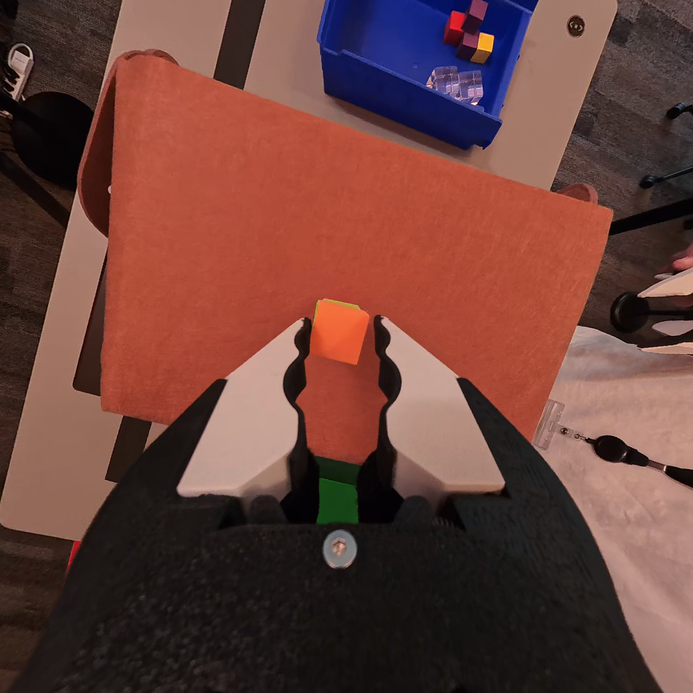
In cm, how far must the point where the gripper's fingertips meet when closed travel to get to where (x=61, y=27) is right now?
214.1

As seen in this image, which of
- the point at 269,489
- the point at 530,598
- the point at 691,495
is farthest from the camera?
the point at 691,495

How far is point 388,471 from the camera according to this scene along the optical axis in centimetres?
7.7

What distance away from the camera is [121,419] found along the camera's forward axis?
0.51 m

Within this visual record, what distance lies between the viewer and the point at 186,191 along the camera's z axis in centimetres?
20.7

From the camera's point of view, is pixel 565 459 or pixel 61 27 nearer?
pixel 565 459

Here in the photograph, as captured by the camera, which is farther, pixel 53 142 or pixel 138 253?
pixel 53 142

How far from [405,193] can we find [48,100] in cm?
185.0

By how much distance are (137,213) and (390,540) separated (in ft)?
0.84

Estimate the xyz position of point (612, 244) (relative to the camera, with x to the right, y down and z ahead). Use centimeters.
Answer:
(152.4, -58.7, 166.7)

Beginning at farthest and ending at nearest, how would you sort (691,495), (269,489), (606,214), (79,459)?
(79,459), (691,495), (606,214), (269,489)

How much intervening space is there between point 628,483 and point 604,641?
16.36 inches

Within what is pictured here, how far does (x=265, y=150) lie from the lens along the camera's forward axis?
206 millimetres

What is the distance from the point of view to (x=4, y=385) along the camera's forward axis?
4.603 ft

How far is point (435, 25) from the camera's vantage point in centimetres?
48.4

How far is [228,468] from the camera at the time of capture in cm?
6.7

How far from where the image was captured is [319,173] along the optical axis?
8.32 inches

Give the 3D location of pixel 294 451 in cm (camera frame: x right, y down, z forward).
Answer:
(-1.3, 2.6, 7.1)

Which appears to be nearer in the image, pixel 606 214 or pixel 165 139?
pixel 165 139

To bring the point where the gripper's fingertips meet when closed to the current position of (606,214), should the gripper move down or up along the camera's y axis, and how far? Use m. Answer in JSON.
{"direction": "up", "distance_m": 0.086}

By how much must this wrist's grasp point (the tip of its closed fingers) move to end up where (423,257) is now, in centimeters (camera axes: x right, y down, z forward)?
(6.0, -5.6, 7.6)

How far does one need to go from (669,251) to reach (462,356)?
2.40 meters

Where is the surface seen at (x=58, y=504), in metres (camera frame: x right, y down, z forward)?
(-0.504, 0.277, 0.508)

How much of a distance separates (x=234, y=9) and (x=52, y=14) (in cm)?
162.0

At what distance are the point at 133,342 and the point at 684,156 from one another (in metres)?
2.81

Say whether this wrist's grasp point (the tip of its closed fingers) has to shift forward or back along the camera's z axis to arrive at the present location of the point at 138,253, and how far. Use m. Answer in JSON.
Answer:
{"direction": "forward", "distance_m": 0.060}

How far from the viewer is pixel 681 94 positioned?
164.1 cm
